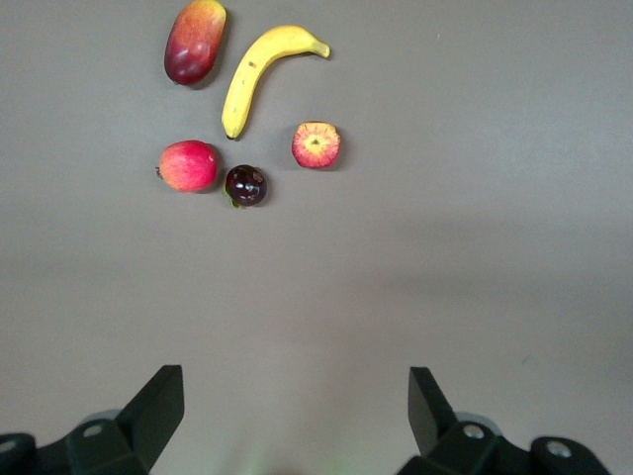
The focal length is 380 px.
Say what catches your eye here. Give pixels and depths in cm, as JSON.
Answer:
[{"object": "plain red apple", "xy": [189, 165], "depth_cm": 52.7}, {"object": "red-and-yellow mango", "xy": [195, 39], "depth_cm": 51.1}, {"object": "yellow banana", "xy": [259, 74], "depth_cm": 54.2}, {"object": "small apple", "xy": [317, 144], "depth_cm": 52.1}, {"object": "dark round fruit", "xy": [245, 185], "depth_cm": 54.5}]

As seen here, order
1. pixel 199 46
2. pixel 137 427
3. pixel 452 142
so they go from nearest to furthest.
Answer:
pixel 137 427, pixel 199 46, pixel 452 142

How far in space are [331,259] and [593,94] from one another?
45.8 cm

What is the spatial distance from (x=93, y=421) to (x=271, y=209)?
0.506 metres

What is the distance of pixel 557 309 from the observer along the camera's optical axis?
615mm

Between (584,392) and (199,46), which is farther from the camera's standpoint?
(584,392)

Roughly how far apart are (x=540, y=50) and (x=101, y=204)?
2.317ft

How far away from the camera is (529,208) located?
1.931 ft

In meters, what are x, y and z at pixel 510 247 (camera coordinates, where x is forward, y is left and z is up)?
(0.600, -0.301, -0.010)

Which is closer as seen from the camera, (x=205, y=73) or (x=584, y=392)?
(x=205, y=73)

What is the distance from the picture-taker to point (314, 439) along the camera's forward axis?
67.4 centimetres

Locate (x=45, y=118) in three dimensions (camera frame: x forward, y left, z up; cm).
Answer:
(58.8, 42.5, 19.1)

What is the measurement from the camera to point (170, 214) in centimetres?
61.0

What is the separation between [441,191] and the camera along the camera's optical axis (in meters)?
0.589

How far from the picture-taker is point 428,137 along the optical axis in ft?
1.888

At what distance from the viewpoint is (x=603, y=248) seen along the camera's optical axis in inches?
23.44

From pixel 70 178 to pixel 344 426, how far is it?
613 millimetres

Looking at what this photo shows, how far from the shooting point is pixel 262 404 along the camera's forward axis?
664mm
